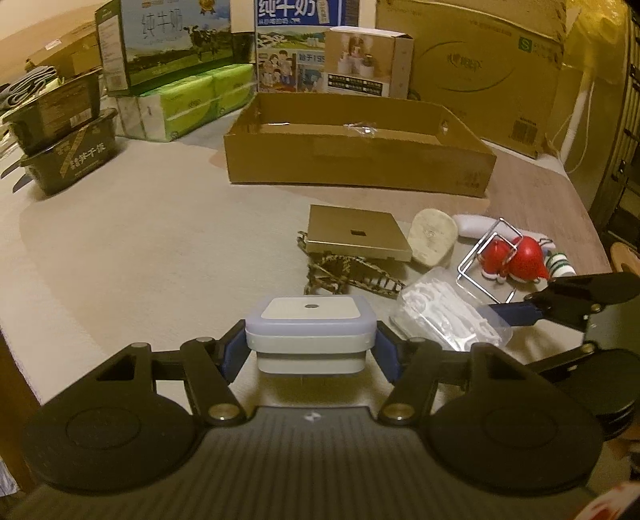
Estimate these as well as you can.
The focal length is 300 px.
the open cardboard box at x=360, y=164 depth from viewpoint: 12.8 inches
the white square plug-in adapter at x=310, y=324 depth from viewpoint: 4.7 inches
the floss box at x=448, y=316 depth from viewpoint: 7.5 inches
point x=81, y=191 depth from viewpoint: 13.9 inches
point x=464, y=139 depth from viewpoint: 15.2 inches
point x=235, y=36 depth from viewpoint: 22.3 inches
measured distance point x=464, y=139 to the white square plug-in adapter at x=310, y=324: 16.0 inches
